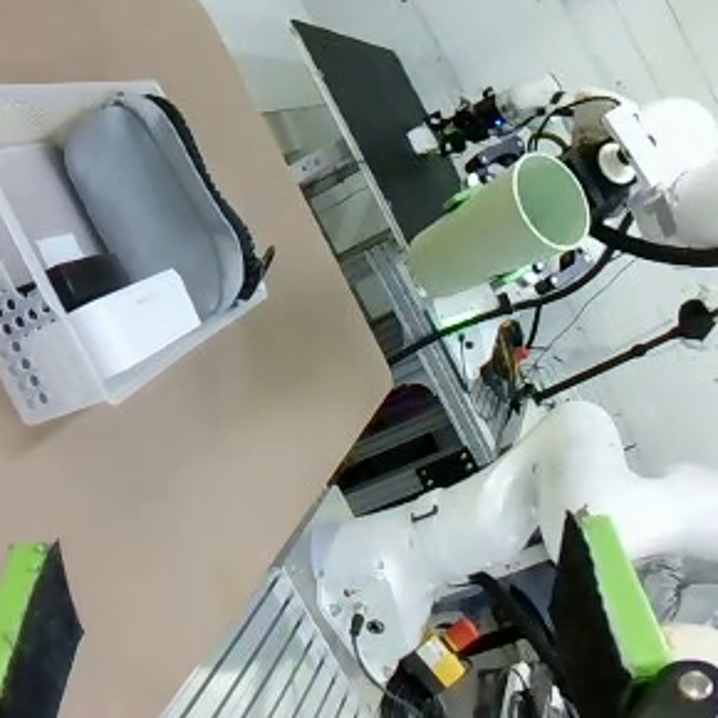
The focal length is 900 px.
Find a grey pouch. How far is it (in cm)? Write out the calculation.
Pixel: (154, 204)
Opposite edges: (102, 111), (219, 311)
Size in the image = sqrt((219 - 102)^2 + (311 - 111)^2) = 232 px
Actual size ≈ 18.2 cm
Distance = focal length * actual size / size in the image = 900 * 18.2 / 232 = 70.6 cm
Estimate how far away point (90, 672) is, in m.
0.499
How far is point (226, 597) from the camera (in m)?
0.653
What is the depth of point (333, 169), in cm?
210.8
